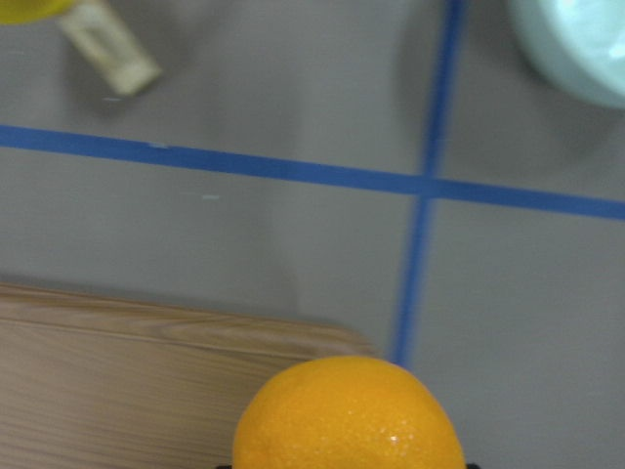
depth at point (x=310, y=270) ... 228 millimeters.
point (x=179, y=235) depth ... 221 millimeters.
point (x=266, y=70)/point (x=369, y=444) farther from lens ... Point (x=266, y=70).
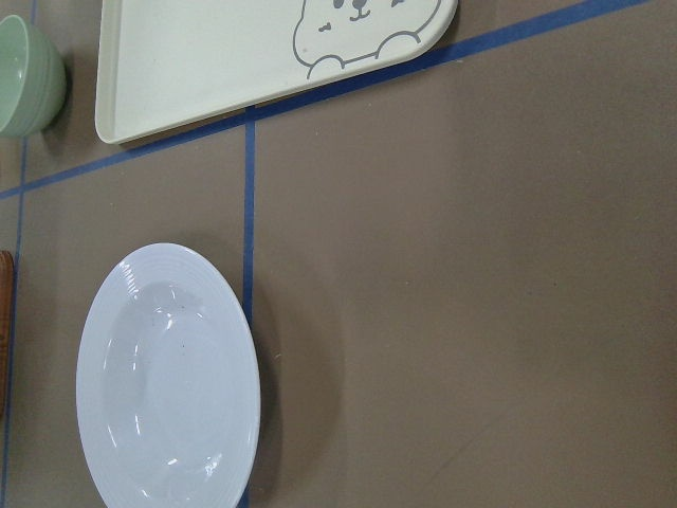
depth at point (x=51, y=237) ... 554 millimeters.
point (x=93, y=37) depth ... 536 millimeters.
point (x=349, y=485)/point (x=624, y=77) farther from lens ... Point (x=349, y=485).
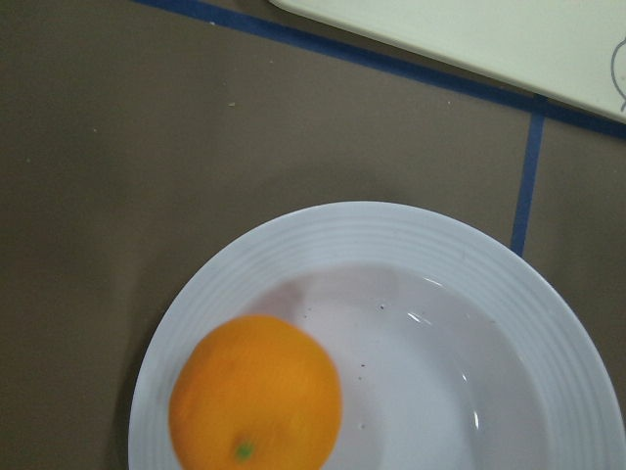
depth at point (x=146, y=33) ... 247 millimeters.
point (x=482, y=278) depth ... 251 millimeters.
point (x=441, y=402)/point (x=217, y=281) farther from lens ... Point (x=441, y=402).
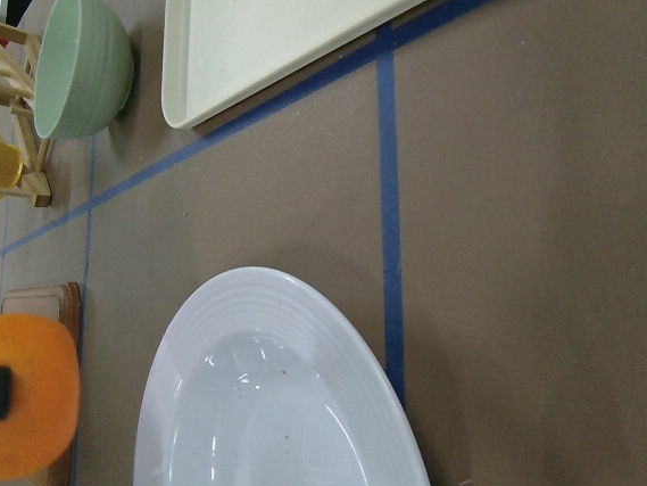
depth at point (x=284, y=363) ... 248 millimeters.
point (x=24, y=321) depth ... 261 millimeters.
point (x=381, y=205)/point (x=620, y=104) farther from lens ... Point (x=381, y=205).
